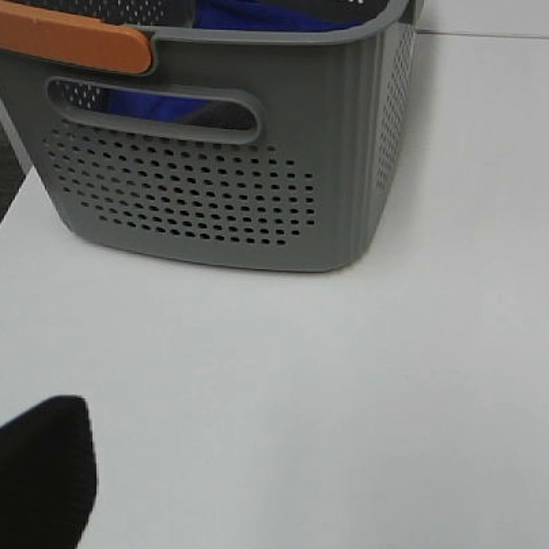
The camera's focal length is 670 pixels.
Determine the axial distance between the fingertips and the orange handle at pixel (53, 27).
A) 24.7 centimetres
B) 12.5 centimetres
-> A
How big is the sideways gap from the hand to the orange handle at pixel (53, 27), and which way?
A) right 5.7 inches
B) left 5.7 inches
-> B
